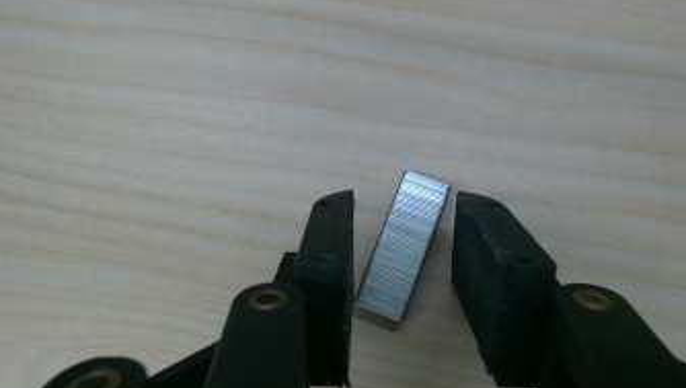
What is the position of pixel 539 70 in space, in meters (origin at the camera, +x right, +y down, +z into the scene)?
(0.058, -0.036, 0.128)

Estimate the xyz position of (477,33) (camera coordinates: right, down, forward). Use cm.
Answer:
(4.1, -4.8, 13.3)

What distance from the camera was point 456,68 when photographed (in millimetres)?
131

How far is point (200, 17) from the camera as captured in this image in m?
0.145

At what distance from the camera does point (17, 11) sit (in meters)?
0.153

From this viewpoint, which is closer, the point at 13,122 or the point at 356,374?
the point at 356,374

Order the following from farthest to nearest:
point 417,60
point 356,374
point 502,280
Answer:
point 417,60, point 356,374, point 502,280

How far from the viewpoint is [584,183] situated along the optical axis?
118mm

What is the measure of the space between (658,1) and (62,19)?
0.188m

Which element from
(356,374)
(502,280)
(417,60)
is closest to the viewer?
(502,280)

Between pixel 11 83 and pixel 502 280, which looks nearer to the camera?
pixel 502 280

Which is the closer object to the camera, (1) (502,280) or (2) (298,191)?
(1) (502,280)

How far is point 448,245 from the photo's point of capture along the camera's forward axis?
0.390 feet

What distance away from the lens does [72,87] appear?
0.470 feet

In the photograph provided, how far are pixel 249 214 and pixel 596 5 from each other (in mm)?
121

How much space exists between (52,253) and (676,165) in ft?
0.576

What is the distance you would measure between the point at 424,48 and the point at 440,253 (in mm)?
62

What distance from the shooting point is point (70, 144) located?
5.44 inches

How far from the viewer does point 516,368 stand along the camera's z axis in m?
0.073

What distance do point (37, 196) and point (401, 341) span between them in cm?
11.3

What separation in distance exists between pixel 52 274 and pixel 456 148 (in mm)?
119

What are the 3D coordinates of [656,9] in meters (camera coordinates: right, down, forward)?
(0.094, -0.056, 0.129)

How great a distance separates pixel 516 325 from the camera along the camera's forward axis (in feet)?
0.233
